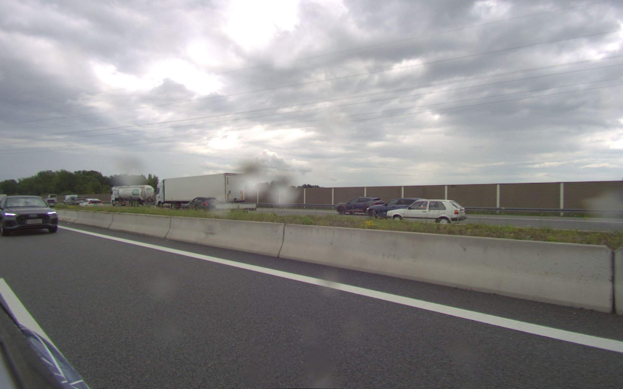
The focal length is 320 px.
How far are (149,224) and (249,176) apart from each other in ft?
70.3

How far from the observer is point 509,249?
484 cm

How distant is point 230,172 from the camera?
32.5 meters

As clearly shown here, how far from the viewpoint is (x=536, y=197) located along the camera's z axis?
29969 millimetres

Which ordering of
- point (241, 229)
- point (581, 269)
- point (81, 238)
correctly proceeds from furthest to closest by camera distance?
point (81, 238) > point (241, 229) > point (581, 269)

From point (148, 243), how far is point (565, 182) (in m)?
33.4

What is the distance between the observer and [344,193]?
4354cm

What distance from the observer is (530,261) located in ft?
15.3

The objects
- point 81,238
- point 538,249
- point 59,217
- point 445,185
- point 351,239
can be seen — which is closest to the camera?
point 538,249

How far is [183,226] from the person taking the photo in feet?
37.2

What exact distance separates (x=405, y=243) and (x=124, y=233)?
12786 millimetres

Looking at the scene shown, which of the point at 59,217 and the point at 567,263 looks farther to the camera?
the point at 59,217

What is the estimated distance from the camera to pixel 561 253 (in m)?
4.44

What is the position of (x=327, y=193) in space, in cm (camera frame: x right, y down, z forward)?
(294, 0, 4523)

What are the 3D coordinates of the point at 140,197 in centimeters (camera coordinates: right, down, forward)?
(-2966, 65, 5759)

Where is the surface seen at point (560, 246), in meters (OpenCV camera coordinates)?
(3.48, 0.71, 4.44)

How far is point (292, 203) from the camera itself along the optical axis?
49252 millimetres

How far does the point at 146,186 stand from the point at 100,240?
2004 inches

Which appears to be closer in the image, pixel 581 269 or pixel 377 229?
pixel 581 269

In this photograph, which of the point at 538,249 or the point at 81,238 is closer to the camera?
the point at 538,249

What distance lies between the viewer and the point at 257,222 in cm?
960

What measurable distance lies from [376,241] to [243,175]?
28.6 metres

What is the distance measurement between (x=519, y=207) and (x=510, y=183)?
7.68ft
